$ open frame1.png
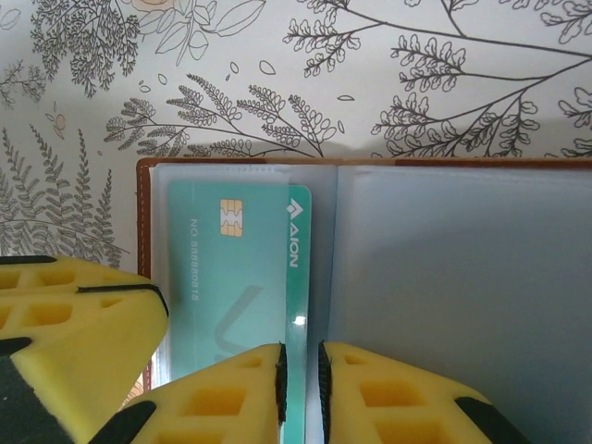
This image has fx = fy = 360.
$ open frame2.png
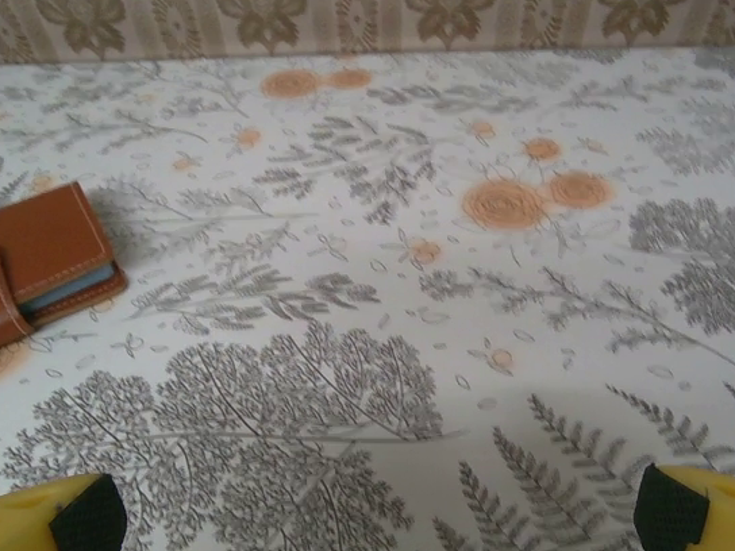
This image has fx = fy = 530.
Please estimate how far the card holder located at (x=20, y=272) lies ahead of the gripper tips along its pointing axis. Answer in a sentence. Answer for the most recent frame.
The forward offset of the card holder located at (x=20, y=272) from the gripper's fingertips along the gripper's pointing direction is 13.5 centimetres.

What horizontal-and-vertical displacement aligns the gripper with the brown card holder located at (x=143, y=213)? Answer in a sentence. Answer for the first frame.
The horizontal and vertical correction to target the brown card holder located at (x=143, y=213) is 5.9 centimetres to the left and 1.7 centimetres up.

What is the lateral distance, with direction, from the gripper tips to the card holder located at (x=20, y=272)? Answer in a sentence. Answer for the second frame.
The TCP must translate sideways to align with the card holder located at (x=20, y=272), by 15.0 centimetres to the left.

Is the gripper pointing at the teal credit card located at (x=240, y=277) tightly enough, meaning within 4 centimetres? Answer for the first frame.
Yes

